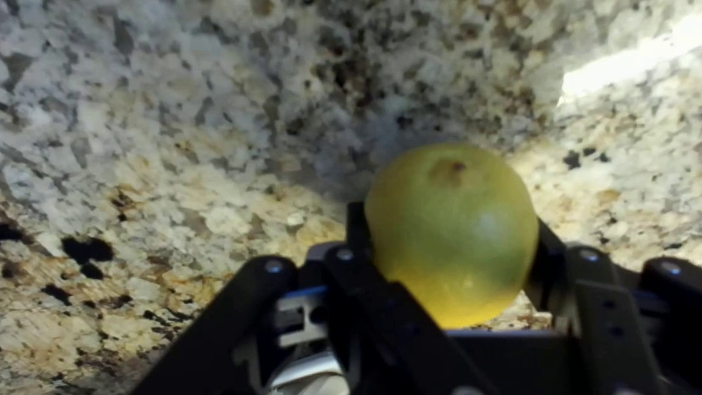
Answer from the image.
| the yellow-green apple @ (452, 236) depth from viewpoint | 12.5 centimeters |
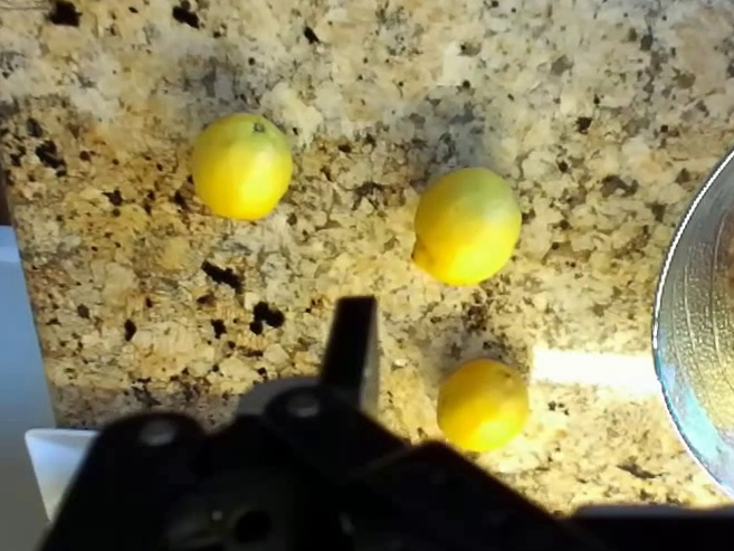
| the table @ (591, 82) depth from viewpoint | 45.7 centimeters |
